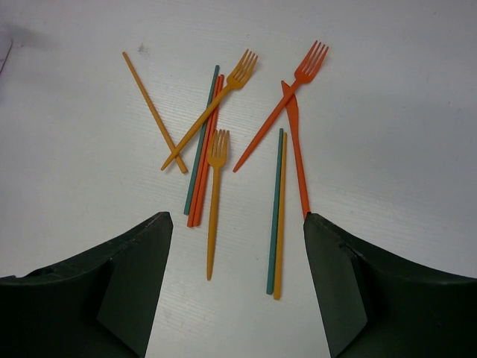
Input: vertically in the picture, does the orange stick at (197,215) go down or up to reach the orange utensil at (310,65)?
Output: up
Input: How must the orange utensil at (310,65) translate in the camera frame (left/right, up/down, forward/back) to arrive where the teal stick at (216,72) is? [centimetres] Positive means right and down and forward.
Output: -11.2, 0.2, 1.9
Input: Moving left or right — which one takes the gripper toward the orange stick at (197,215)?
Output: left
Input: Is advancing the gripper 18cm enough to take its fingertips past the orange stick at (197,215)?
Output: Yes.
